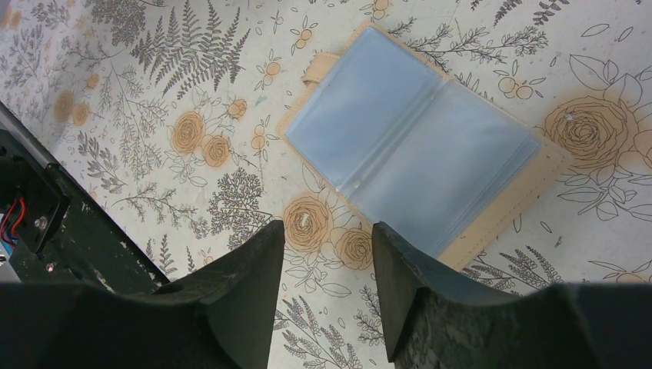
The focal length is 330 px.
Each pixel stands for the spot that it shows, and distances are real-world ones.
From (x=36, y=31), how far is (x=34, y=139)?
6.33 inches

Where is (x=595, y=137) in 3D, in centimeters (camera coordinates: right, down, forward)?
(13.9, -2.6, 17.2)

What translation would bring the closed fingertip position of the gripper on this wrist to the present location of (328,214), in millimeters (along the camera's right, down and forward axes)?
(0, 0, 79)

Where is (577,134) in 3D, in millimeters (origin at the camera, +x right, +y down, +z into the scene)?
(133, -28, 175)

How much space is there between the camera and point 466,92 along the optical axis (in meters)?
0.195

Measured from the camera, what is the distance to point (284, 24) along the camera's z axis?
270 millimetres

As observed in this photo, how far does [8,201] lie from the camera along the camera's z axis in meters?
0.374

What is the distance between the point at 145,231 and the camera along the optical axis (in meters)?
0.302

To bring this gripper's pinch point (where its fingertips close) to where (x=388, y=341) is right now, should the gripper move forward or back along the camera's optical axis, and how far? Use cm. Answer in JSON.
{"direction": "back", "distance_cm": 3.9}

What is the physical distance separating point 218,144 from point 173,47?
0.410ft

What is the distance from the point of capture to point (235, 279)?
0.081m

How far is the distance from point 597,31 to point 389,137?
0.124 meters

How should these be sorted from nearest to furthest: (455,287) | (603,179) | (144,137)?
(455,287) → (603,179) → (144,137)

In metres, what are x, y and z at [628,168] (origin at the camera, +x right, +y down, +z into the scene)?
(0.150, -0.010, 0.164)

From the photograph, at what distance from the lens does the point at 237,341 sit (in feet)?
0.246

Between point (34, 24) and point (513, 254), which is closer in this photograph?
point (513, 254)

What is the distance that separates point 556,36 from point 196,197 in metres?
0.276

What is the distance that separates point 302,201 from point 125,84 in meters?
0.253

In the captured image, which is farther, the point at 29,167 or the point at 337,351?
the point at 29,167

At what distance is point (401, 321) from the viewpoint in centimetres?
8.7

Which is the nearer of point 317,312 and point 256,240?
point 256,240

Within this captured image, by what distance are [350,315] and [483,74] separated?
17.1 cm

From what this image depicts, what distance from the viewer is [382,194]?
0.679ft

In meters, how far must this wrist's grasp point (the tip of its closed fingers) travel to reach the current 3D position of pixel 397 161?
0.079

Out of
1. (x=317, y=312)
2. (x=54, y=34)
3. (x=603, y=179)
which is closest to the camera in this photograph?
(x=603, y=179)

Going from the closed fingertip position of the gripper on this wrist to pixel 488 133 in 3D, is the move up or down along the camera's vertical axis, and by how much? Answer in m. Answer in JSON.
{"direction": "up", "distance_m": 0.049}

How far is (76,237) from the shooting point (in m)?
0.343
